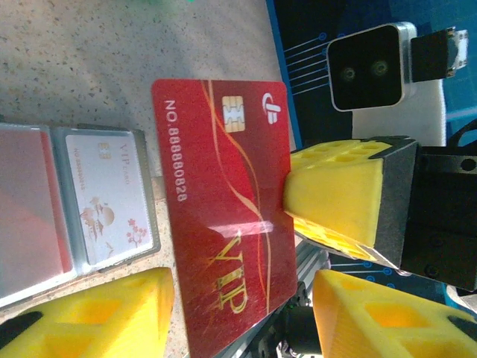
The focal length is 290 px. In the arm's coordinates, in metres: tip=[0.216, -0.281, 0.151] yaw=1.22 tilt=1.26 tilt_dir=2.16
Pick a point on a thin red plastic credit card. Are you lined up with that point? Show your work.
Thin red plastic credit card: pixel (223, 224)
Where the gripper would land, going straight down: (231, 285)
Gap right in the image ≈ -0.011 m
Gap up in the image ≈ 0.017 m
Image right, in the arm's axes = (cos(yaw), sin(yaw)) = (cos(1.22), sin(1.22)) = (0.344, 0.939)
Image up, in the arm's axes = (-sin(yaw), cos(yaw)) = (-0.939, 0.344)
Move = gap right × image right + gap up × image up = -0.011 × (0.344, 0.939) + 0.017 × (-0.939, 0.344) = (-0.020, -0.004) m
Goal = tip + move = (0.216, -0.281) + (-0.020, -0.004) = (0.196, -0.285) m
Length of the move = √((-0.020)² + (-0.004)²) = 0.02040 m
Lined up (within 0.02 m)? 0.02040 ≥ 0.02, so no
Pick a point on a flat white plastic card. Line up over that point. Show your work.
Flat white plastic card: pixel (108, 198)
Where the gripper would land, going straight down: (231, 285)
Gap right in the image ≈ 0.035 m, after correcting for the viewing angle (in raw pixels, the point is left of the landing spot)
Gap up in the image ≈ 0.062 m
Image right, in the arm's axes = (cos(yaw), sin(yaw)) = (cos(1.22), sin(1.22)) = (0.344, 0.939)
Image up, in the arm's axes = (-sin(yaw), cos(yaw)) = (-0.939, 0.344)
Move = gap right × image right + gap up × image up = 0.035 × (0.344, 0.939) + 0.062 × (-0.939, 0.344) = (-0.046, 0.054) m
Goal = tip + move = (0.216, -0.281) + (-0.046, 0.054) = (0.170, -0.227) m
Length of the move = √((-0.046)² + 0.054²) = 0.071 m
Lined up already (within 0.02 m)? 0.071 ≥ 0.02, so no
